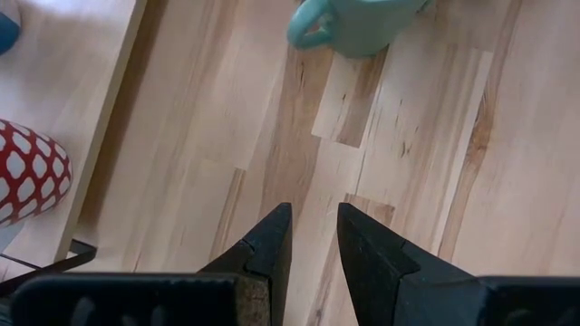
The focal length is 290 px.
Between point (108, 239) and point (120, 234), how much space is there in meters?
0.01

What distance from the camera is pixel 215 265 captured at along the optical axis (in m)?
0.06

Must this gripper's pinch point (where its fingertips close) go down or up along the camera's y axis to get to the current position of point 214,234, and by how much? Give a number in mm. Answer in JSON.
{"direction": "down", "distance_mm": 43}

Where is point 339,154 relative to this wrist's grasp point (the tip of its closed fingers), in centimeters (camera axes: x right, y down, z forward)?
(3.1, -2.9, 14.7)

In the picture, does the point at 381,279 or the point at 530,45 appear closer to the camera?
the point at 381,279

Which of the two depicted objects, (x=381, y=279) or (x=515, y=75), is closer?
(x=381, y=279)

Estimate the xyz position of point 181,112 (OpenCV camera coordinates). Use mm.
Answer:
(-101, -49, 269)

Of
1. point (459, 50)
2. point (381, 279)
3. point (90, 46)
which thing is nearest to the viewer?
point (381, 279)

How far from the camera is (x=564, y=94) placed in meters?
0.24

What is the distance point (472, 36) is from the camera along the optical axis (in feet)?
0.83

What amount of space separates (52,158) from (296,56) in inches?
8.16

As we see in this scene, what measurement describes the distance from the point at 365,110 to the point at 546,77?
0.506 ft

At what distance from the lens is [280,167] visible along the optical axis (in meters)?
0.26

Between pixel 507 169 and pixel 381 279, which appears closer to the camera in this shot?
pixel 381 279

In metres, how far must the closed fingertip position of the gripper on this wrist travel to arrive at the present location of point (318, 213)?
0.15

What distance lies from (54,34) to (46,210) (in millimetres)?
141

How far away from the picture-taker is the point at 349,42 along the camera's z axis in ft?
0.75

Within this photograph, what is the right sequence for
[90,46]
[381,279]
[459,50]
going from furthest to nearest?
[459,50] → [90,46] → [381,279]

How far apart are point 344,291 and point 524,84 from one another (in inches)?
9.21

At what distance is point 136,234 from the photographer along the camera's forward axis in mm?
265

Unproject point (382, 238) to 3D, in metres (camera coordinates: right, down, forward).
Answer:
(0.024, 0.019, 0.076)

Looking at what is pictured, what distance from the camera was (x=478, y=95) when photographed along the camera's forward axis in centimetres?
25.0

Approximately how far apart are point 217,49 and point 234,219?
0.514 ft

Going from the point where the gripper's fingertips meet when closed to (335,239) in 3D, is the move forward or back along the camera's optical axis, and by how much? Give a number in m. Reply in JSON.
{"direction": "forward", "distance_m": 0.143}

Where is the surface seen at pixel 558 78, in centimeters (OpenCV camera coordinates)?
(22.6, -7.4, 24.6)

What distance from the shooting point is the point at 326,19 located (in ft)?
0.68

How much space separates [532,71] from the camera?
24.8cm
